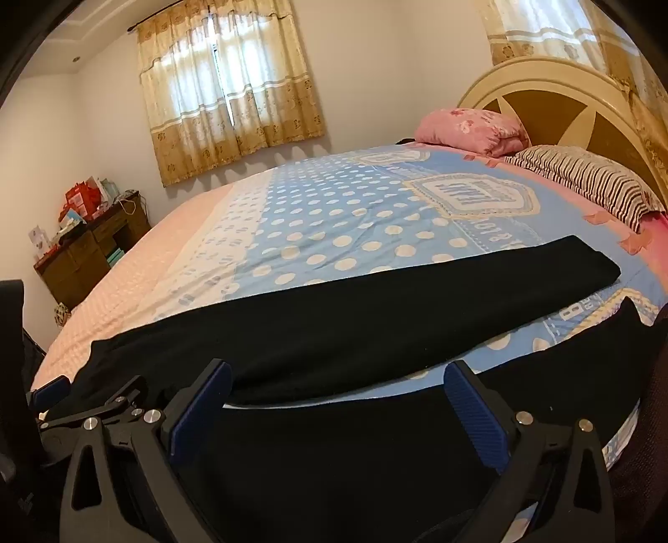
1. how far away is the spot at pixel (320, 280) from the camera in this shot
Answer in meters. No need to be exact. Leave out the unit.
0.34
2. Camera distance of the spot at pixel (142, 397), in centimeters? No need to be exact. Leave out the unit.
13
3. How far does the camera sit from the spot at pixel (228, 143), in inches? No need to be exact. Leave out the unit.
70
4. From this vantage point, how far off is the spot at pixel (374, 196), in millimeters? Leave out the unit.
566
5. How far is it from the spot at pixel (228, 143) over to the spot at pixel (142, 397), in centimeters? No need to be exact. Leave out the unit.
223
